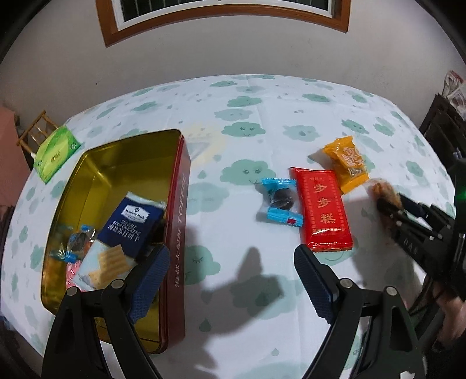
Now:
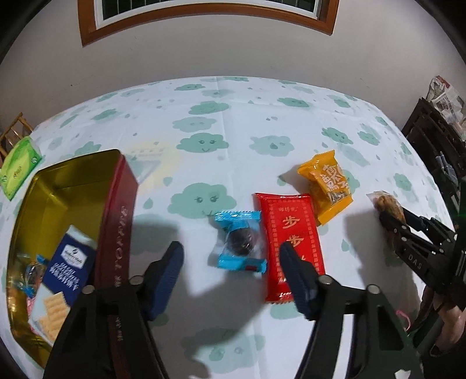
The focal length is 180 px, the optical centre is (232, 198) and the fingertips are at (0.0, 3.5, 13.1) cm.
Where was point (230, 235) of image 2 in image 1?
[275, 194]
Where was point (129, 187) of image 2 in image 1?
[186, 161]
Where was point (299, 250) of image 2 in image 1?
[327, 210]
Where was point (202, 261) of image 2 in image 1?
[252, 218]
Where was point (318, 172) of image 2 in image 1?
[339, 152]
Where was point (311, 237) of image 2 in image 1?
[336, 200]
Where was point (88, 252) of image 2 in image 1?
[150, 209]
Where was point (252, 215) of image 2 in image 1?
[290, 182]
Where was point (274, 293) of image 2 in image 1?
[310, 242]
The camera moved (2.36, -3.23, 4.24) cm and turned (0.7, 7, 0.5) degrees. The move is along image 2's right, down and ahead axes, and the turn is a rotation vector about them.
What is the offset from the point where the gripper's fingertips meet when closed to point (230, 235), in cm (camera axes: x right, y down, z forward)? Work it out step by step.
Same point in image 1: (275, 194)
Lens distortion: small
With the camera's turn undone = (275, 194) rotated by (-0.7, -7, -0.5) degrees = (252, 196)
Disparity in y = 196 - 235 = -39 px
Pixels from centre = 196 - 198 = -2 px
Depth = (focal length * move down - pixels from centre * move ahead) / disparity = (180 * (-3.23) - (-2) * 4.24) / (-39) = (-581.4 - (-8.48)) / (-39) = -572.92 / (-39) = 14.7 cm
Right of the camera = (x - centre x) * depth / focal length = (230 - 232) * 14.7 / 180 = -0.2 cm
Down from the camera = (y - centre y) * depth / focal length = (235 - 198) * 14.7 / 180 = 3.0 cm
Offset = (right, down, depth) - fingertips = (-0.2, 3.0, 14.7) - (0.0, 3.5, 13.1) = (-0.2, -0.5, 1.6) cm
Would closing now pinch that exact spot? no
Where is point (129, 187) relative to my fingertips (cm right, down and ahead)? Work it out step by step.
Same point in image 1: (186, 161)
Lens distortion: too large to triangulate
Estimated depth ≈ 16.4 cm
Right of the camera ≈ -10.7 cm
Down from the camera ≈ -1.1 cm
Offset = (right, down, depth) - fingertips = (-10.7, -1.1, 16.4) - (0.0, 3.5, 13.1) = (-10.7, -4.6, 3.3) cm
Would closing now pinch that exact spot? no
